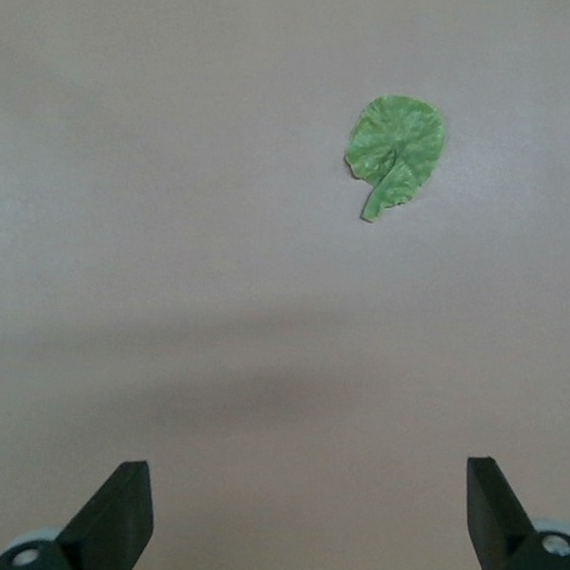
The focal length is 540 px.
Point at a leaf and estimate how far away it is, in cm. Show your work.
Pixel: (395, 143)
Opposite edges: (351, 137), (427, 178)
Size in pixels = sqrt((427 - 351)^2 + (178 - 137)^2) = 86 px
Physical size ≈ 9.9 cm
Distance from the camera = focal length * physical size / size in pixels = 540 * 9.9 / 86 = 62.2 cm
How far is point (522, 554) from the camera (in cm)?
10.4
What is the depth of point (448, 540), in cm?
65.2
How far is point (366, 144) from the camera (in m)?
0.62
